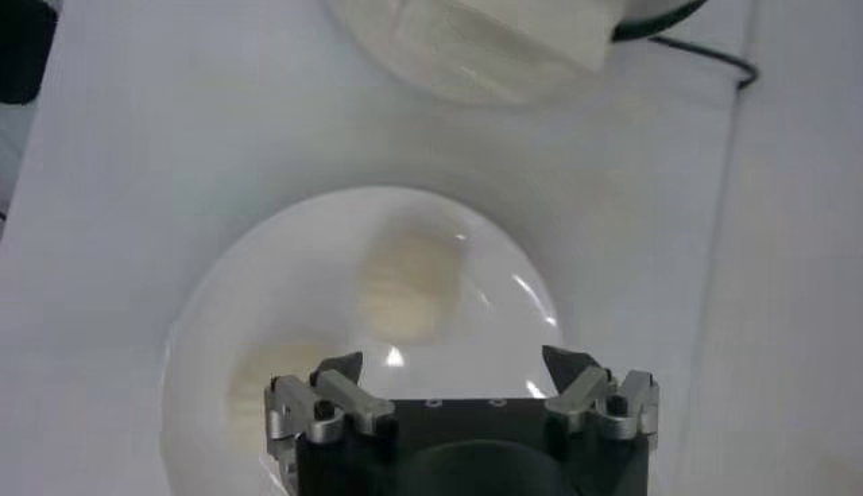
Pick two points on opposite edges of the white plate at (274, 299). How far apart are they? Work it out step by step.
Real size ≈ 27.8 cm
Edges: (161, 394), (527, 260)
Apparent size = √((527 − 161)² + (394 − 260)²) = 390 px
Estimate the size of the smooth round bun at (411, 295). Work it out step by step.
Real size ≈ 8.8 cm
Edges: (411, 232), (411, 343)
Apparent size = 343 − 232 = 111 px
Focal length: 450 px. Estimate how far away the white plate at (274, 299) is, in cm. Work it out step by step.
Distance = focal length × real size ÷ apparent size = 450 × 27.8 ÷ 390 = 32.1 cm
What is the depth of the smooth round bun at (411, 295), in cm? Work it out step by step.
Distance = focal length × real size ÷ apparent size = 450 × 8.8 ÷ 111 = 35.7 cm
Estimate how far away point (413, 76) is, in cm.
34.9
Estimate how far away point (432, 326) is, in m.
0.360
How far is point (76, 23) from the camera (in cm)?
29.8
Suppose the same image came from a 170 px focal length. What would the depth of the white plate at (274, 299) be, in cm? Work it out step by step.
Distance = focal length × real size ÷ apparent size = 170 × 27.8 ÷ 390 = 12.1 cm
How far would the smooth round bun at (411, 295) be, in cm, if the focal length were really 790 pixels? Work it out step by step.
Distance = focal length × real size ÷ apparent size = 790 × 8.8 ÷ 111 = 62.6 cm
